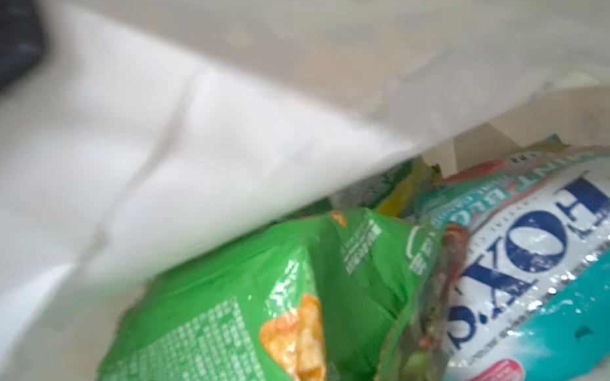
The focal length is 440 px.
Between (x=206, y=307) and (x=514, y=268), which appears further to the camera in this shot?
(x=514, y=268)

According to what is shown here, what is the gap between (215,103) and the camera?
0.09m

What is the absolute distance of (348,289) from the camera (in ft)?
0.37

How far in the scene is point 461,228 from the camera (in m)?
0.17

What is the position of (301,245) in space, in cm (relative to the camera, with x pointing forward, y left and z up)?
(10.7, 0.1, -1.2)

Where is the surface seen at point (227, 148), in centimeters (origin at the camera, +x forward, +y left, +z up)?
(9.3, 1.6, 0.8)

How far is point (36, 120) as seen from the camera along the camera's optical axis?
2.84 inches

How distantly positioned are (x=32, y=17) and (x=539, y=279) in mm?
164

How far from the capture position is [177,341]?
109mm

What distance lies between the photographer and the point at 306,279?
10.1 centimetres

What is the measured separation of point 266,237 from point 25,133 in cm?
5.8

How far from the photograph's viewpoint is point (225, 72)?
8.2 centimetres

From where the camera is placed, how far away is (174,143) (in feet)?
0.28

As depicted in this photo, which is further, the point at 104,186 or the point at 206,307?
the point at 206,307

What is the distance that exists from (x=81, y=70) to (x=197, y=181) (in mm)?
30

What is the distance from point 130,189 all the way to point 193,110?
0.063 feet
